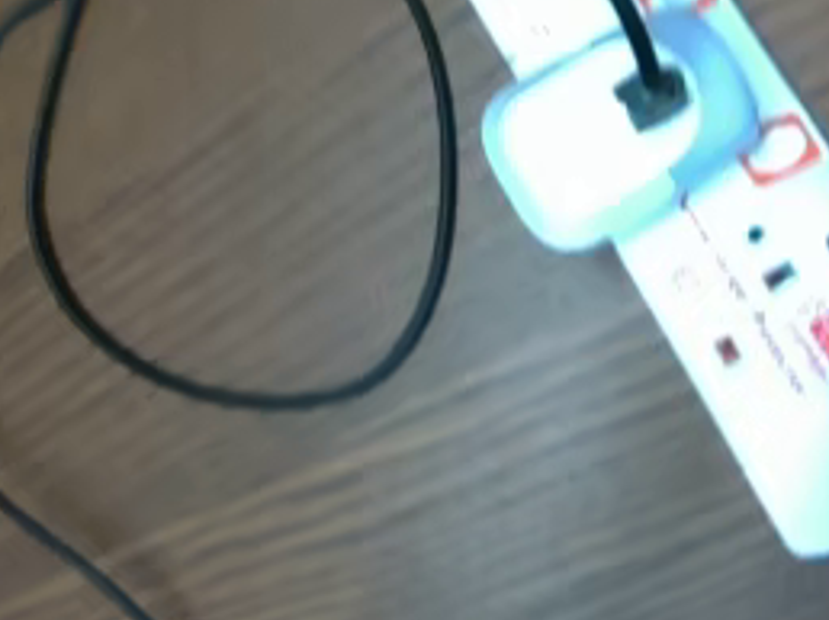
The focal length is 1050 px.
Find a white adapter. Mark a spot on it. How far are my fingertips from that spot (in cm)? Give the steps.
Where the fingertips would meet: pixel (351, 596), depth ≈ 9.5 cm
White adapter: pixel (596, 171), depth ≈ 27.6 cm
Ahead = object depth − fingertip depth = 27.6 − 9.5 = 18.1 cm
Right of the fingertips ≈ 6.4 cm
Down from the fingertips ≈ -4.6 cm
Total distance = √(ahead² + right² + down²) = √(18.1² + 6.4² + (-4.6)²) = 19.7 cm
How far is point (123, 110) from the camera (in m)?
0.40
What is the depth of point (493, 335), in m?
0.34
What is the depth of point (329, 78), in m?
0.37
